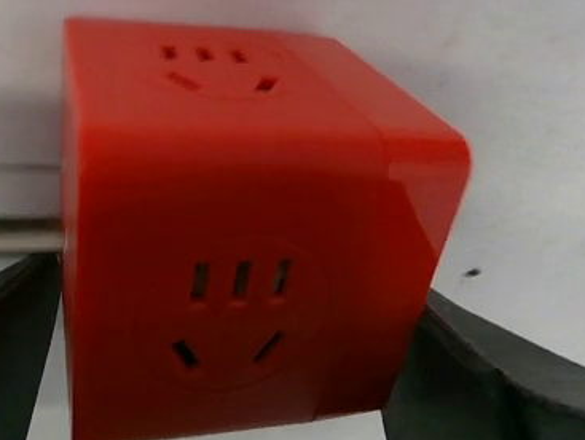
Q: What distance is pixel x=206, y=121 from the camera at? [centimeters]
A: Pixel x=206, y=121 sits about 8.2 cm away.
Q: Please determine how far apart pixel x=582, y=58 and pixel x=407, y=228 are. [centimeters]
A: Somewhere around 10.4 cm.
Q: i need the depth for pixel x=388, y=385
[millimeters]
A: 118 mm, roughly.
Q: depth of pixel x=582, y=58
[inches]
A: Somewhere near 6.7 in.
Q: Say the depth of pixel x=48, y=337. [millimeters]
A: That's 142 mm.
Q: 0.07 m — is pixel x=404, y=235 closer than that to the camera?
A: no
